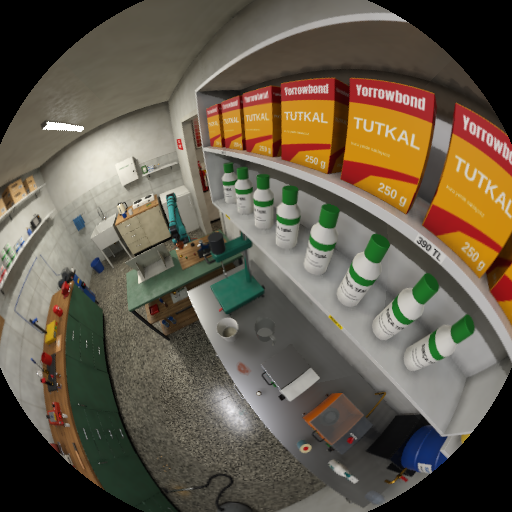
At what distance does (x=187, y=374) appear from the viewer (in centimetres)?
143.9

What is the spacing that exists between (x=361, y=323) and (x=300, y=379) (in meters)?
0.53

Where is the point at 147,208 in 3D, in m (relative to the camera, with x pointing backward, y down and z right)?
(-2.443, -0.832, -1.900)

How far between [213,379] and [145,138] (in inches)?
153.22

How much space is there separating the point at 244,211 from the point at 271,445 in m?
2.05

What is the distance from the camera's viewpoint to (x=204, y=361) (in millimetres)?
1565

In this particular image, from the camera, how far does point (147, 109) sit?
1737 millimetres

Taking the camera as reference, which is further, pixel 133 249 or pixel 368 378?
pixel 133 249

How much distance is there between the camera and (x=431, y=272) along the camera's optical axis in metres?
0.28

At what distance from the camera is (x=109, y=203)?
234.5 centimetres

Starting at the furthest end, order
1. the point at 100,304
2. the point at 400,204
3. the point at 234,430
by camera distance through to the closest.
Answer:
the point at 100,304, the point at 234,430, the point at 400,204

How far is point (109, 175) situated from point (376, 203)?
3.77 metres

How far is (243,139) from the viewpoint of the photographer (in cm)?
46.5

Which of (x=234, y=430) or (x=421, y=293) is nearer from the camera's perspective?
(x=421, y=293)

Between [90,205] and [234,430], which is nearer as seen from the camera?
[234,430]

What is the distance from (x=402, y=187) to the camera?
16.9 centimetres

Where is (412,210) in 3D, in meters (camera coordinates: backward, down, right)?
(-0.196, -0.080, 0.274)

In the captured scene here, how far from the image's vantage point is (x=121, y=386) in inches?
45.84

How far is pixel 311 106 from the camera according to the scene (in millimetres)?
220

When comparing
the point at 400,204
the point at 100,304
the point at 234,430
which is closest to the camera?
the point at 400,204

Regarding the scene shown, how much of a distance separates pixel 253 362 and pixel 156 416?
5.184 feet

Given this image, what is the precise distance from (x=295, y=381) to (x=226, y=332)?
53.1cm

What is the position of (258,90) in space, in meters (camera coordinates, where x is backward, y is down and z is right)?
(-0.284, -0.426, 0.006)
